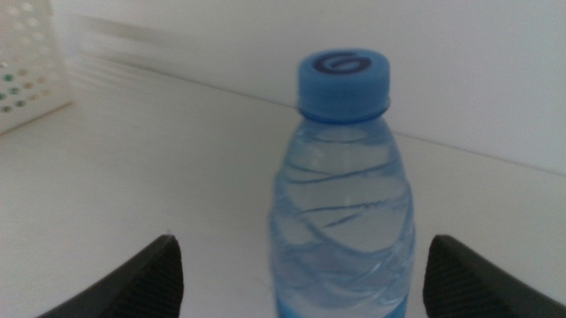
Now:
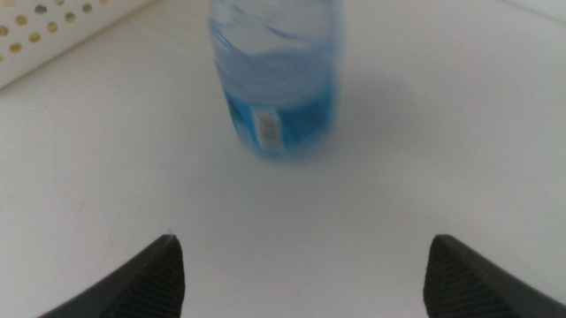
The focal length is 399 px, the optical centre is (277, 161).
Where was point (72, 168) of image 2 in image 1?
out of view
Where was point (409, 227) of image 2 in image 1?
hidden
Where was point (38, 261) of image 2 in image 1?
out of view
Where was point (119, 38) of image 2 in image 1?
out of view
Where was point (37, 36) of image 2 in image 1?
out of view
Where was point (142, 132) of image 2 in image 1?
out of view
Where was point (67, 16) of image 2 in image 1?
out of view
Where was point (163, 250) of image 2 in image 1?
on the gripper
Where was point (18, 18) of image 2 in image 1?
out of view
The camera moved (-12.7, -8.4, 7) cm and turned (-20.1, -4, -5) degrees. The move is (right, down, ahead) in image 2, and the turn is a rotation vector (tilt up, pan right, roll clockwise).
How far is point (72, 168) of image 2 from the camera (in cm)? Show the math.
Same point in image 1: out of view, so can't triangulate
Depth by eye ~ 26.5 cm
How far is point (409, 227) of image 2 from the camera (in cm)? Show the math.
Same point in image 1: hidden, so can't triangulate
Depth by eye ~ 22.9 cm
